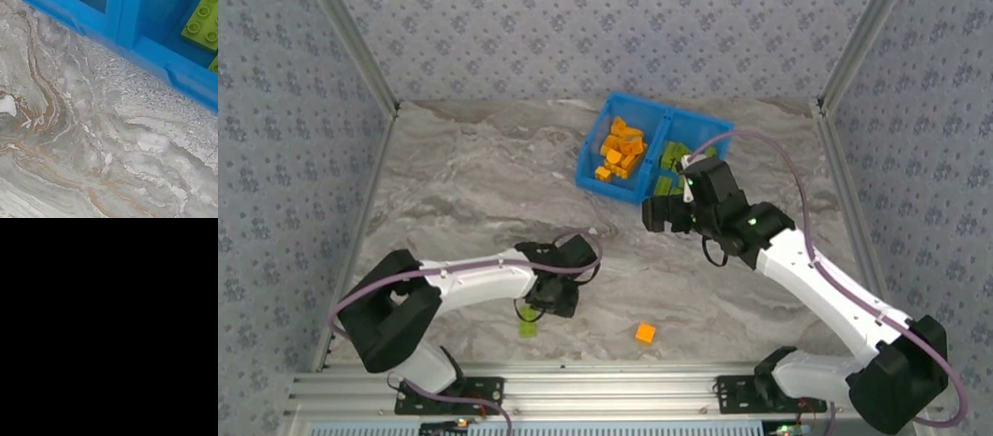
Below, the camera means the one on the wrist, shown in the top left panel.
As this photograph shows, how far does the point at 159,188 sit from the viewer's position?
280 millimetres

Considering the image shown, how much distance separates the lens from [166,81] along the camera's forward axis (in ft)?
0.867

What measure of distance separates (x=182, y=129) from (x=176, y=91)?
32 millimetres

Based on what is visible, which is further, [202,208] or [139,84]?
[139,84]

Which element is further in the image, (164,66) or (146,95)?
(146,95)

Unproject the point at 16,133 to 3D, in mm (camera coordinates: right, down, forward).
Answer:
(-80, 21, 318)

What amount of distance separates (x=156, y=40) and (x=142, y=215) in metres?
0.133

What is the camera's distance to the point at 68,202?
0.293 meters

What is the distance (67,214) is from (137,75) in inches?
4.92

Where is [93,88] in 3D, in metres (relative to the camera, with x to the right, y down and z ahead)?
(-0.013, -0.018, 0.312)

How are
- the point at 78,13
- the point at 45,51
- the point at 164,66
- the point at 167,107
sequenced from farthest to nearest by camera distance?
the point at 45,51
the point at 167,107
the point at 78,13
the point at 164,66

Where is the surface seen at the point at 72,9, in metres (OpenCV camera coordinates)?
(-0.027, -0.074, 0.270)

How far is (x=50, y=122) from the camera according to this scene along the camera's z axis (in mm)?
313

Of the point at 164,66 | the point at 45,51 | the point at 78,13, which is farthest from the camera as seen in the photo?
the point at 45,51

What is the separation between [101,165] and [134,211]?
0.144 ft

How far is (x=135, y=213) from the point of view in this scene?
28.0 centimetres

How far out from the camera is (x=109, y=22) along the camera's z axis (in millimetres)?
247

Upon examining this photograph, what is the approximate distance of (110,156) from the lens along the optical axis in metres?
0.294

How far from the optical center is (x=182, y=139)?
28.4cm

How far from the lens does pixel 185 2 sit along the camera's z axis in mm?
292

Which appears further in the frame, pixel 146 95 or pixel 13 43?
pixel 13 43

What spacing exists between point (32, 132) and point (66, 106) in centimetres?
3.6

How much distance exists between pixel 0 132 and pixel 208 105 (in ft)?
0.584
